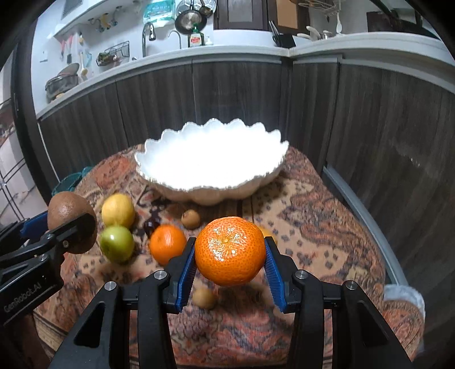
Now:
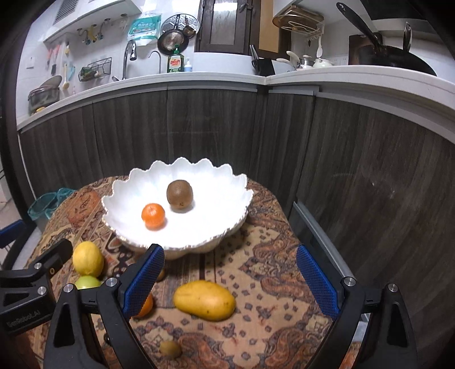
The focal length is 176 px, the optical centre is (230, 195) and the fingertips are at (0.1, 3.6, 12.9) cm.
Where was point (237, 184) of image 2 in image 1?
[271, 139]
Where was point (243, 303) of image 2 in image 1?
[283, 248]
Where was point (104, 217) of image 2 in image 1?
[138, 170]
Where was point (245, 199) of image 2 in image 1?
[281, 149]
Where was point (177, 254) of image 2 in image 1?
[216, 198]
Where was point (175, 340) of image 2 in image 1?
[210, 290]
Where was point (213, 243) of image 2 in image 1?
[254, 185]
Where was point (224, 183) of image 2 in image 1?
[257, 138]
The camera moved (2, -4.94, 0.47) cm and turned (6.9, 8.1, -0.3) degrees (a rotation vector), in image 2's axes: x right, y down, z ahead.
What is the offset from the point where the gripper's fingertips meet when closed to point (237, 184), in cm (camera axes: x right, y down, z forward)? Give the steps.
Match in image 1: (271, 139)
Lens distortion: too large to triangulate
Estimated depth ≈ 35.7 cm
Right of the camera ≈ 1.5 cm
Down from the camera ≈ -2.1 cm
Offset = (right, down, depth) − fingertips = (1.5, -2.1, 35.7) − (0.1, 3.6, 12.9) = (1.4, -5.7, 22.8) cm
Between the fingers? no
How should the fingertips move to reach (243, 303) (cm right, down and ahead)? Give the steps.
Match in image 1: (283, 248)
Lens distortion: too large to triangulate
Estimated depth ≈ 19.7 cm
Right of the camera ≈ 1.7 cm
Down from the camera ≈ 14.1 cm
Offset = (right, down, depth) − fingertips = (1.7, 14.1, 19.7) − (0.1, 3.6, 12.9) = (1.6, 10.5, 6.8) cm
Between the fingers? no
